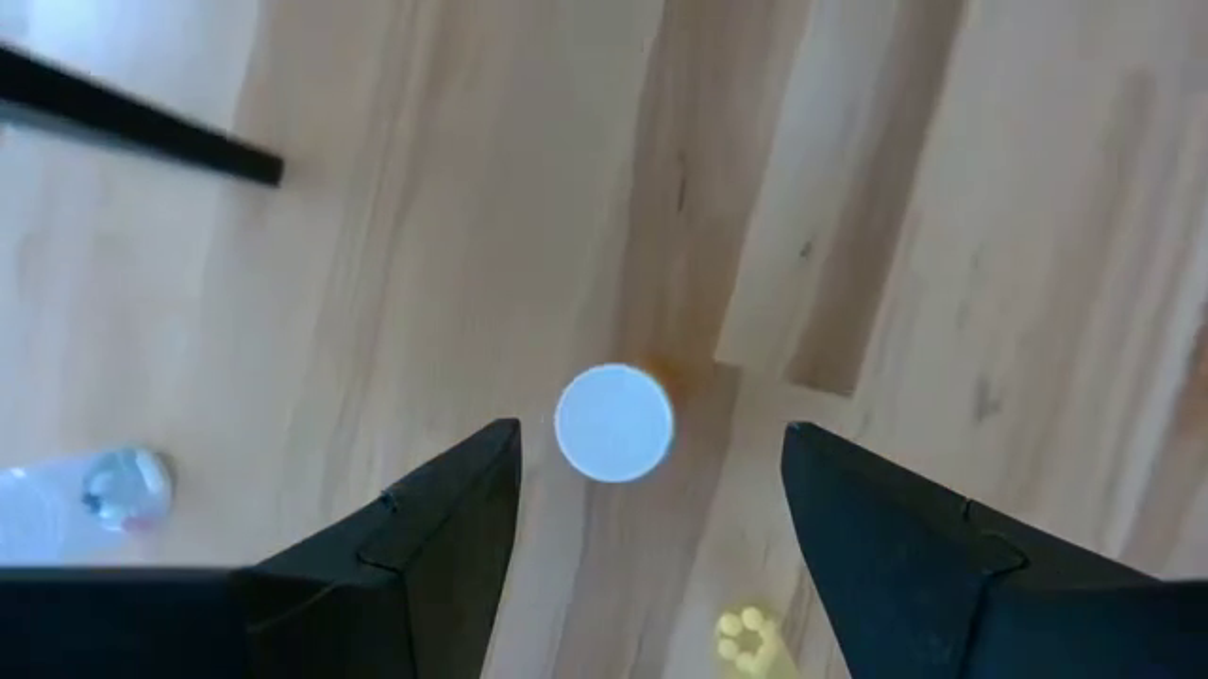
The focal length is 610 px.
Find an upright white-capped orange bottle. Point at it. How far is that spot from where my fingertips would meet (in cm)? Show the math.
Where the fingertips would meet: pixel (665, 451), depth ~ 11.0 cm
Upright white-capped orange bottle: pixel (616, 421), depth ~ 13.9 cm
Forward = object depth - fingertip depth = 13.9 - 11.0 = 2.9 cm
Right of the fingertips ~ -0.8 cm
Down from the fingertips ~ -0.2 cm
Straight-line distance = sqrt(forward**2 + right**2 + down**2) = sqrt(2.9**2 + (-0.8)**2 + (-0.2)**2) = 3.0 cm
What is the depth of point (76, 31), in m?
0.219
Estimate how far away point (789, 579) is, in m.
0.200
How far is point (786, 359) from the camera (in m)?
0.197
